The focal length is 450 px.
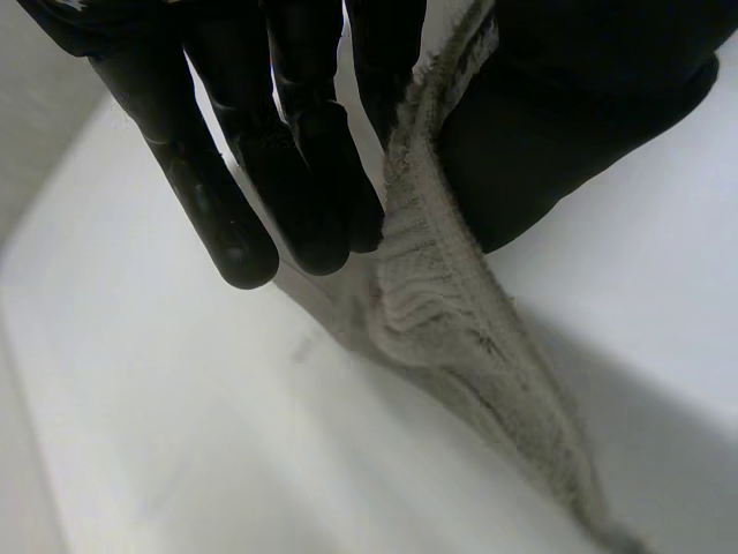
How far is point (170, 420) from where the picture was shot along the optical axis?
0.341m

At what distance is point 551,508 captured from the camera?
8.06 inches

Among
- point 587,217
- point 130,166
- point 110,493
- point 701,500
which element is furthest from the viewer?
point 130,166

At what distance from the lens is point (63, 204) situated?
0.604 meters

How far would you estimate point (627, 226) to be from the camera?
8.52 inches

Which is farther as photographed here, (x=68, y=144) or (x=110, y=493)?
(x=68, y=144)

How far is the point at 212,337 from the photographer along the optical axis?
1.140ft

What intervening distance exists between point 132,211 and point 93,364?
16.9cm

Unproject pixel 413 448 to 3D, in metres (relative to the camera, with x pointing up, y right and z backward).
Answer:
(-0.088, 0.023, -0.237)

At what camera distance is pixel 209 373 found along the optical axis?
336 millimetres

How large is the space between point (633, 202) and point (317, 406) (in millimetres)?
205

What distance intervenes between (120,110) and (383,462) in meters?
0.619

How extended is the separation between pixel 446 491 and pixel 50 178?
27.59 inches

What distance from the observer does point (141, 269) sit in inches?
17.29

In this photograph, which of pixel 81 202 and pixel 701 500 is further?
pixel 81 202

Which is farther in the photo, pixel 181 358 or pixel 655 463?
pixel 181 358

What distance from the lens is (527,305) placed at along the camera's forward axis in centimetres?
22.6

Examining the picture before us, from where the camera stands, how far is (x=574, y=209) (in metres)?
0.230

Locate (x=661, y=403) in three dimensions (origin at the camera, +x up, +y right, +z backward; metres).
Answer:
(-0.052, 0.124, -0.191)

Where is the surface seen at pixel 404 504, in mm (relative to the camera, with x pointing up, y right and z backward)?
(-115, 17, -230)

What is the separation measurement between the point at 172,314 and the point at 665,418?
354mm

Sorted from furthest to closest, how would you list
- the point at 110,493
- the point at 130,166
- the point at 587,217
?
the point at 130,166, the point at 110,493, the point at 587,217

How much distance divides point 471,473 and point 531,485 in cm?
2.8
